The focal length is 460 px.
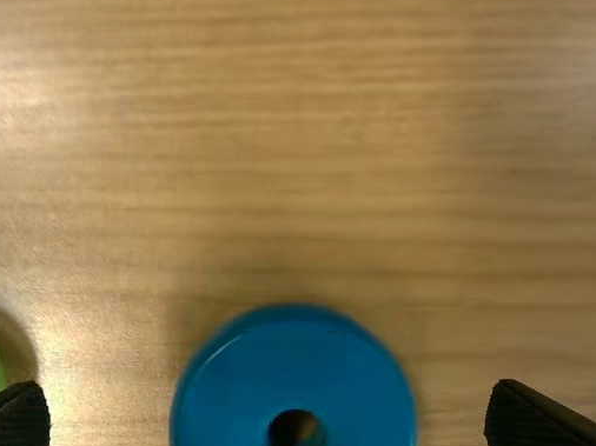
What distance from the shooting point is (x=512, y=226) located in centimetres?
14.7

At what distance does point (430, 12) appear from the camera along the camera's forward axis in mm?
149

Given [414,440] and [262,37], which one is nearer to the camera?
[414,440]

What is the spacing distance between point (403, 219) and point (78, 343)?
10.6 centimetres

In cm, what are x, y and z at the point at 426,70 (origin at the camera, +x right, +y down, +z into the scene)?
(4.0, -4.8, 14.8)

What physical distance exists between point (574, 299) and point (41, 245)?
0.17 metres

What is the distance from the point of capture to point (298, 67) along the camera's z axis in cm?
14.4

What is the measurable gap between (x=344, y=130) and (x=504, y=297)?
0.235 ft

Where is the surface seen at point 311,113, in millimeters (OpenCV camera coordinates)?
(4, -34, 144)

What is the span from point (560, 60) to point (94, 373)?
0.17m

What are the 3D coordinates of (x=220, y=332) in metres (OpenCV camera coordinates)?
(-0.021, 0.030, 0.123)

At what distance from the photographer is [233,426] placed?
0.378ft

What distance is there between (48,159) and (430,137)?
0.12 meters

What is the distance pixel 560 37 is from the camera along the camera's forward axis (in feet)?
0.50

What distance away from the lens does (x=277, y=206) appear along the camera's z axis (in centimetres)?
14.1

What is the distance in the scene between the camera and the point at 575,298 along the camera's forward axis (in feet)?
0.48

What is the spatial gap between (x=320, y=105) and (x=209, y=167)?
0.130ft

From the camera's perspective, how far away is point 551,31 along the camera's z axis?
153 mm

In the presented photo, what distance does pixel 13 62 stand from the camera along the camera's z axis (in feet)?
0.45

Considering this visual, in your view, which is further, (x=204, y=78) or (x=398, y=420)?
(x=204, y=78)
